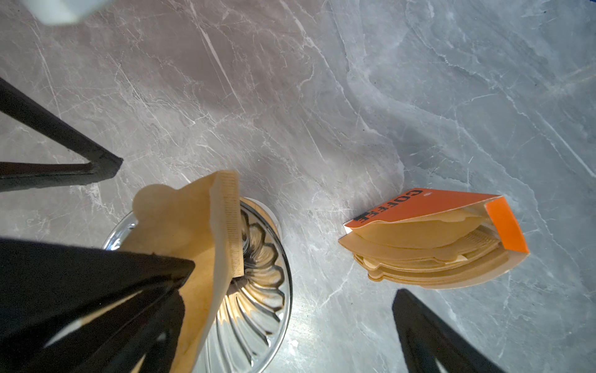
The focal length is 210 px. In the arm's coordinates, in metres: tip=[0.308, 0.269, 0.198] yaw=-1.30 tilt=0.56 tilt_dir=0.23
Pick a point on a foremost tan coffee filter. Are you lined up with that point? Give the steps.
Foremost tan coffee filter: at (435, 238)
Spot straight below the gripper: (287, 279)
Error right in the picture: about 0.148 m
Error up in the picture: about 0.007 m
Picture right, in the arm's axes = (cos(yaw), sin(yaw)) = (cos(-1.30), sin(-1.30)) = (0.267, -0.964)
Picture up, in the arm's axes = (-sin(yaw), cos(yaw)) = (0.964, 0.267)
Move = error right * picture right + error up * picture up = 0.148 * (0.267, -0.964) + 0.007 * (0.964, 0.267) = (0.046, -0.141) m
New position = tip + move = (0.308, 0.269) + (0.046, -0.141) = (0.354, 0.128) m
Length of the move = sqrt(0.046^2 + (-0.141)^2) = 0.148 m
Lined up (within 0.02 m)? 0.148 >= 0.02, so no
